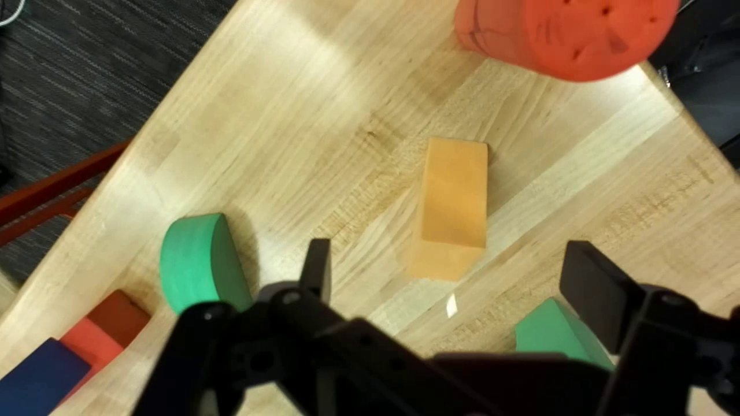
1. To grasp the orange wedge block located at (454,197), what opening width is needed? [centimeters] Leave out the unit.
4.0
2. Say how far the orange wedge block located at (454,197) is from the green half-round block located at (193,260). [centimeters] Leave out the unit.
17.1
3. Need the orange wedge block located at (454,197)'s length. [centimeters] Leave out the unit.
9.6
4. Please report the distance between the lens and the orange wedge block located at (454,197). [centimeters] Leave out the unit.
25.3
5. I'm trying to figure out if the green half-round block located at (193,260) or the red cylinder is closer to the camera. Which?
red cylinder
